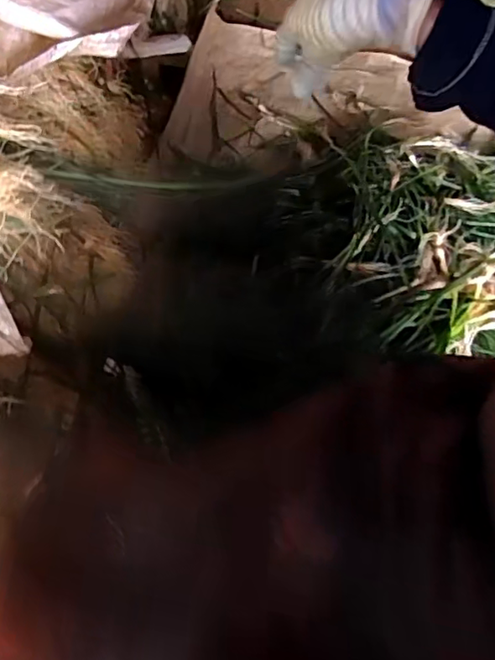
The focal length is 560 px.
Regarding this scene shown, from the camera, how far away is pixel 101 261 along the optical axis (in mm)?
626

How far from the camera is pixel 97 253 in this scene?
0.620 meters

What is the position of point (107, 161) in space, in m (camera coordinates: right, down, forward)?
(-0.171, -0.207, 0.646)

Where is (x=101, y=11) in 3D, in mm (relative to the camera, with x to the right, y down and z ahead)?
(-145, -322, 493)

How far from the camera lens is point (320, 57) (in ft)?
1.497

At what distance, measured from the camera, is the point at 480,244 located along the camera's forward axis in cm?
92.5

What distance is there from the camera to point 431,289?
2.966 ft

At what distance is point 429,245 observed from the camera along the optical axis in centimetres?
91.8

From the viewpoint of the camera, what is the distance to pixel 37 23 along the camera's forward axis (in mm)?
452

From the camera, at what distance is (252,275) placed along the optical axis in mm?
889

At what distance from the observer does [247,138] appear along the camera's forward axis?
101.6cm
